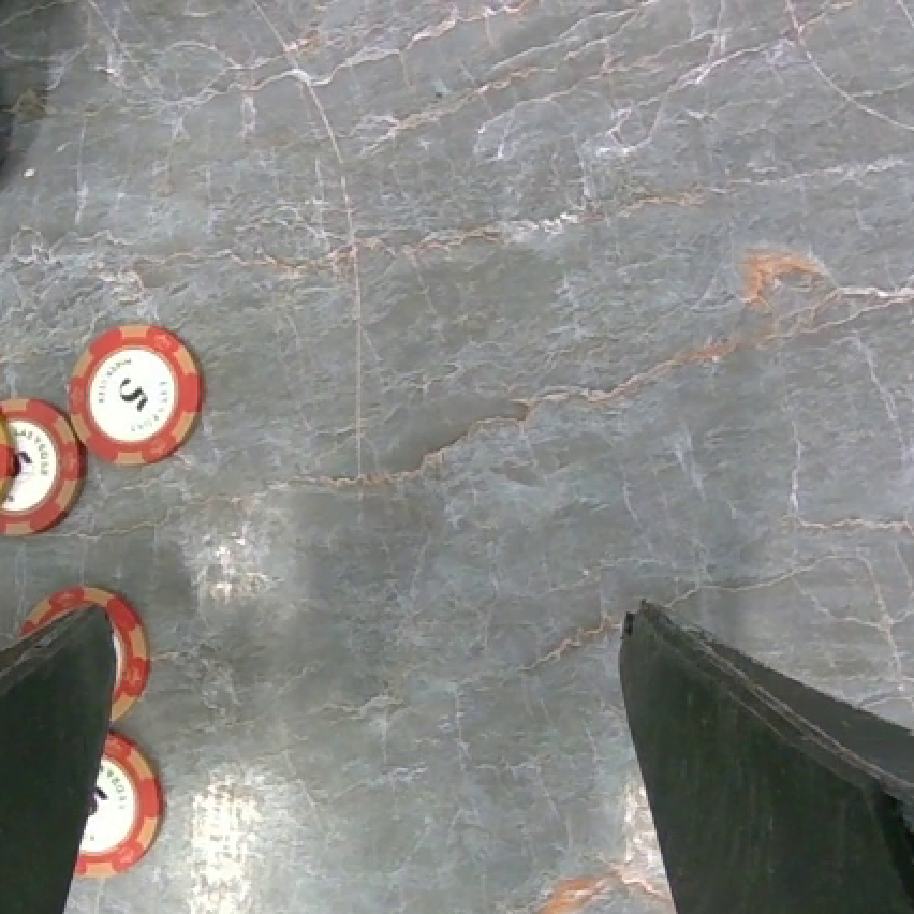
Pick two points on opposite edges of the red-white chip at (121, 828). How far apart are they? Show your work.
Physical size ≈ 3.4 cm
Endpoints: (110, 874), (141, 751)
Apparent size = √((141 - 110)² + (874 - 751)²) = 127 px
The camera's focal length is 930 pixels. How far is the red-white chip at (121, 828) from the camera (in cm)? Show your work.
Distance from the camera = focal length · physical size / apparent size = 930 · 3.4 / 127 = 24.9 cm
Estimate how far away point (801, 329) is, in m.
0.226
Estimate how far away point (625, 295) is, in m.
0.235
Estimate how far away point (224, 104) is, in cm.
26.2
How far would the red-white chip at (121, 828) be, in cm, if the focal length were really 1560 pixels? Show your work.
Distance from the camera = focal length · physical size / apparent size = 1560 · 3.4 / 127 = 41.8 cm
